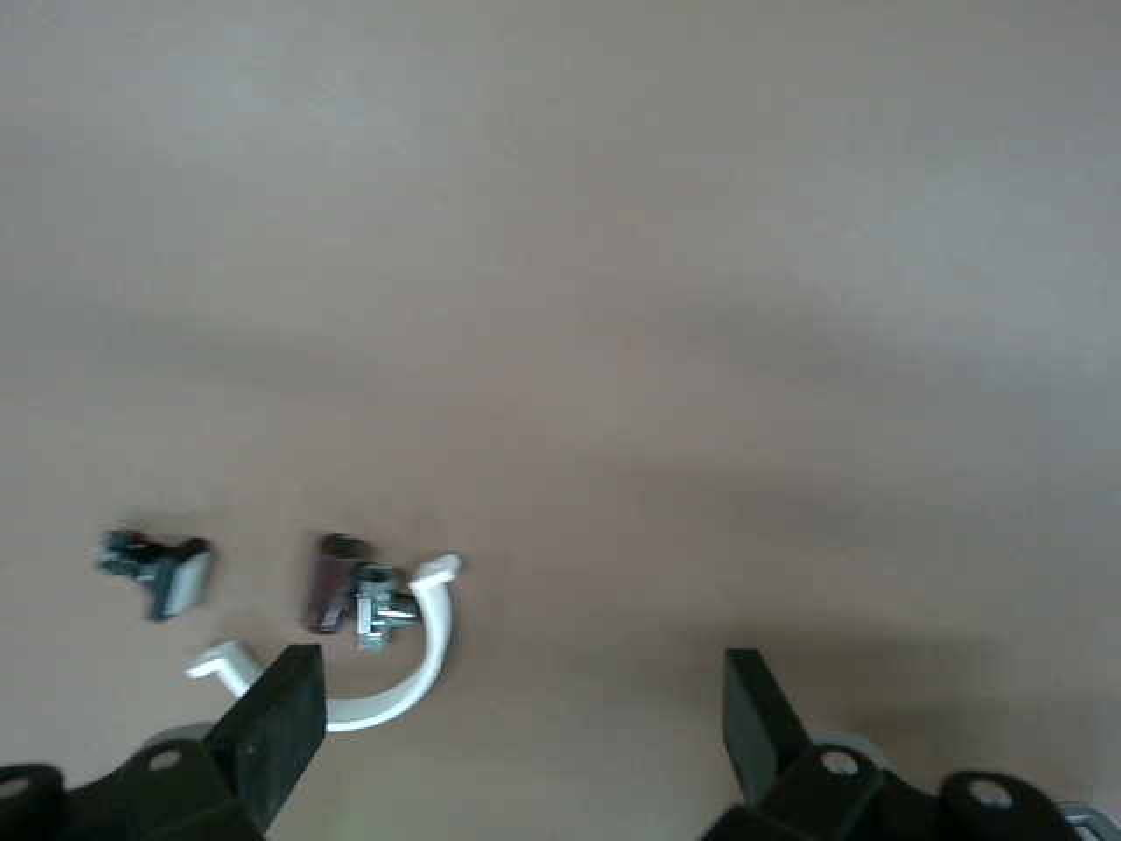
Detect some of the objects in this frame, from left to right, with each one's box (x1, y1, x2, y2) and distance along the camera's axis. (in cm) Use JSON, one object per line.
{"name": "white curved plastic hook", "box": [186, 554, 461, 732], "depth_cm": 46.0}
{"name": "silver metal connector", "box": [357, 564, 420, 654], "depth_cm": 44.7}

